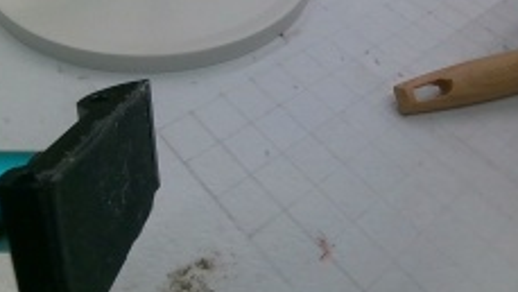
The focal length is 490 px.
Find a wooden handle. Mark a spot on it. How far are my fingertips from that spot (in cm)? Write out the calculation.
Where the fingertips would meet: at (342, 116), depth ≈ 11.4 cm
Wooden handle: at (496, 78), depth ≈ 27.3 cm
Forward = object depth - fingertip depth = 27.3 - 11.4 = 15.9 cm
Right of the fingertips ≈ 9.9 cm
Down from the fingertips ≈ -1.0 cm
Straight-line distance = sqrt(forward^2 + right^2 + down^2) = sqrt(15.9^2 + 9.9^2 + (-1.0)^2) = 18.8 cm
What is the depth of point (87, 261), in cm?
7.1
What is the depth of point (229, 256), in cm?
19.8
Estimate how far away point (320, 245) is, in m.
0.206
